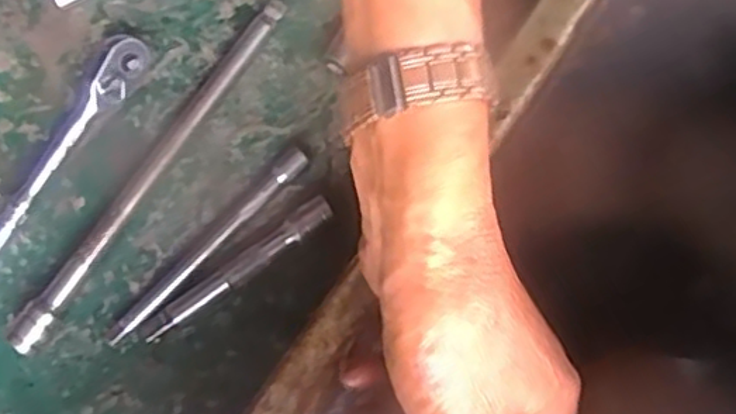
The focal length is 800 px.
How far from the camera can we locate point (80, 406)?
1.485ft

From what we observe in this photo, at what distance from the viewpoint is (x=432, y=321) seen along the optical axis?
0.812 feet

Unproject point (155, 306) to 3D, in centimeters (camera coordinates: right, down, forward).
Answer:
(-12.1, 5.5, 45.6)

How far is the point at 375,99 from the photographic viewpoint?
0.258 metres

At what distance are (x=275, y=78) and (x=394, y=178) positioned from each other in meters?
0.256

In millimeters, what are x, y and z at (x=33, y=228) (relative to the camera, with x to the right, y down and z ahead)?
(-197, 12, 468)

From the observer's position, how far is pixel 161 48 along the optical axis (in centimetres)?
49.6

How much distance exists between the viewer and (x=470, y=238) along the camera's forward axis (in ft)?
0.843

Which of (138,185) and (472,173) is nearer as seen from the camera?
(472,173)

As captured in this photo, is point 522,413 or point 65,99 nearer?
point 522,413

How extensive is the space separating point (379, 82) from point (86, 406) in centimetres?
29.5

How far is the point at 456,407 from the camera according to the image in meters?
0.251

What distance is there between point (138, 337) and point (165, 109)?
138 mm

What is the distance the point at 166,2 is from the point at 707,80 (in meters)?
0.347

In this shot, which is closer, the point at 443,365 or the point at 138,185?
the point at 443,365

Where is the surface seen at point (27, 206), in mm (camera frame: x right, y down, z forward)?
(-197, -1, 458)

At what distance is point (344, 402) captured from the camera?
0.450 metres

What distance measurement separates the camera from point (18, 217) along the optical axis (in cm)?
45.6

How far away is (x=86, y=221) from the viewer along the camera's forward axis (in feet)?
1.547

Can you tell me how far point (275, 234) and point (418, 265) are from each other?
8.42 inches

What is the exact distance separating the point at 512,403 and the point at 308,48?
299 millimetres
